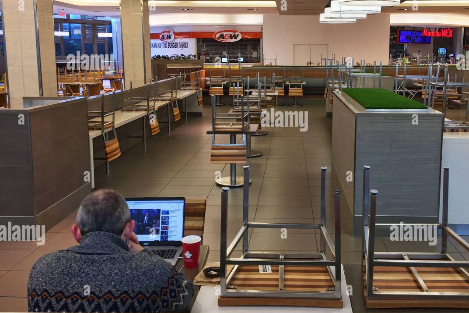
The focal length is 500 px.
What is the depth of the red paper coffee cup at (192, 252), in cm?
225.2
